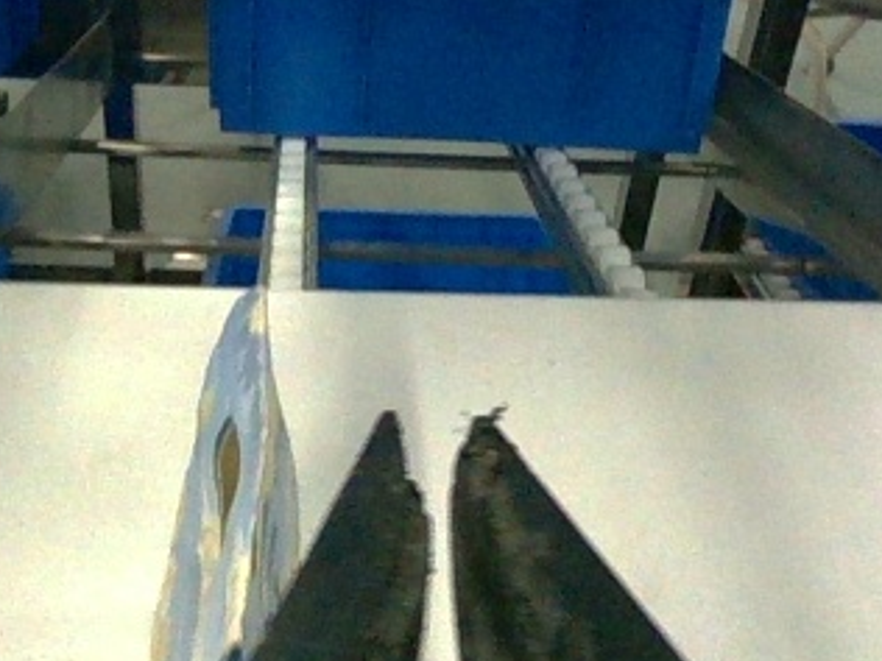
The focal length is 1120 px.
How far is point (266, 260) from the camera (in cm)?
79.1
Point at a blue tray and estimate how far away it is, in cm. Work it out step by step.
Location: (358, 23)
Edge pixels: (210, 17), (720, 41)
Apparent size = √((720 - 210)² + (41 - 17)²) = 511 px
Real size ≈ 42.6 cm
Distance = focal length × real size / apparent size = 1120 × 42.6 / 511 = 93.4 cm
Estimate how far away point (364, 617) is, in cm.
7.2
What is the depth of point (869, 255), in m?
0.819
